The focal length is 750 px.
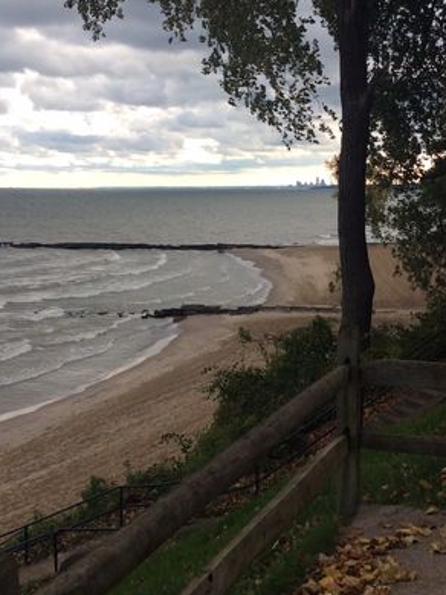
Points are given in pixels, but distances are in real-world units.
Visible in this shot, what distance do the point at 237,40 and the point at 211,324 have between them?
98.3 feet

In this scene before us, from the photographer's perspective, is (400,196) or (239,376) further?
(400,196)

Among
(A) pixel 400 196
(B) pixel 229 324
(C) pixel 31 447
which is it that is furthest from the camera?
(B) pixel 229 324

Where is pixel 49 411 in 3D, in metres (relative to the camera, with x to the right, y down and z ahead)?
(-6.43, 4.23, 27.82)

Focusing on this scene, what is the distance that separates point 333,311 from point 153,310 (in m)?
12.9

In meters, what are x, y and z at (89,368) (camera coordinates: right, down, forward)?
(-6.39, 3.41, 35.85)

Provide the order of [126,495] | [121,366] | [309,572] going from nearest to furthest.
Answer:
[309,572]
[126,495]
[121,366]

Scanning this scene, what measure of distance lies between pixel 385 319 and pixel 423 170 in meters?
20.5

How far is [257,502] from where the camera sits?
9485 millimetres

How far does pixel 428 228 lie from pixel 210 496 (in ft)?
67.6

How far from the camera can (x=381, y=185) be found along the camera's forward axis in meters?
23.9

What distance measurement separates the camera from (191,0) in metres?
17.7

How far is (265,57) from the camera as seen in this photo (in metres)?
18.7

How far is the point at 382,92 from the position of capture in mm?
19492

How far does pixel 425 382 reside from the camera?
559 cm

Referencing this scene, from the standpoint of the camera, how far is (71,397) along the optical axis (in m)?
29.9

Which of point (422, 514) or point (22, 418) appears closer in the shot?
point (422, 514)

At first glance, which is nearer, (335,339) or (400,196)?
(335,339)

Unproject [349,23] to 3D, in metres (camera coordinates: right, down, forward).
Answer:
(2.68, -5.83, 15.89)

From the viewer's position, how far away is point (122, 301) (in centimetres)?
5784

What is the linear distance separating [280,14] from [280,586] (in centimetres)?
1648

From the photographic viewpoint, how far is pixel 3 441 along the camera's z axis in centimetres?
2420

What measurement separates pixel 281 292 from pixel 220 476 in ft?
190
